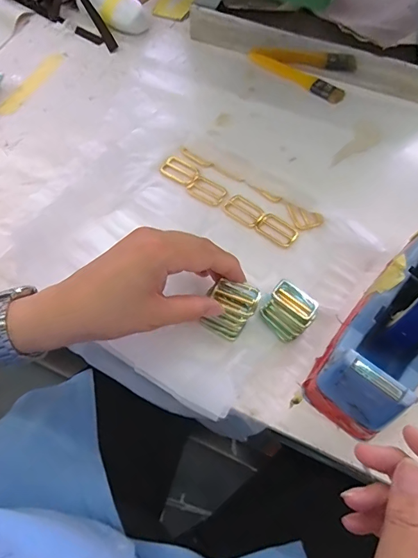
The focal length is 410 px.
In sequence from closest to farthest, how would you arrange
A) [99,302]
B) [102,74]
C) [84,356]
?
[99,302], [84,356], [102,74]

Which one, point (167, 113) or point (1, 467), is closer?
point (1, 467)

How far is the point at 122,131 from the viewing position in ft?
1.671

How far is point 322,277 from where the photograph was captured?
432mm

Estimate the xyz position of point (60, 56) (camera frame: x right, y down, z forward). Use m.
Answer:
(-0.220, -0.329, 0.612)

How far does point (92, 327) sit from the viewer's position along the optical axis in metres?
0.325

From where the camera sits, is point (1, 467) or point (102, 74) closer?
point (1, 467)

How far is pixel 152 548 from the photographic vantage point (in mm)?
399

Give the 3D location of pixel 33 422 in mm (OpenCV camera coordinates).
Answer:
(-200, 164, 472)

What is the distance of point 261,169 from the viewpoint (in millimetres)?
506

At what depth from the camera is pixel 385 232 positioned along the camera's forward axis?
1.571 feet

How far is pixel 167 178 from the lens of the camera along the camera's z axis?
1.633 feet

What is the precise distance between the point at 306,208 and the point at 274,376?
0.654ft

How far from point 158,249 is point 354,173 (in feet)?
1.008

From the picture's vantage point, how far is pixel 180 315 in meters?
0.349

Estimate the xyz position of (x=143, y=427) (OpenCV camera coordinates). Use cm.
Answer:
(-9.3, 21.1, 58.6)

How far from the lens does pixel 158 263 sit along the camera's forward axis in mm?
317

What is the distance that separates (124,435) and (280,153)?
44.1 centimetres

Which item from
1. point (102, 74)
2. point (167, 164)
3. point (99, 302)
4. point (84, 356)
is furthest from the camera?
point (102, 74)

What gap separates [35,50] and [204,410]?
0.589 m

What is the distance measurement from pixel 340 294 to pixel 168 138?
11.11 inches

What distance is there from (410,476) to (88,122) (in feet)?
1.677

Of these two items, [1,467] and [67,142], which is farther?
[67,142]
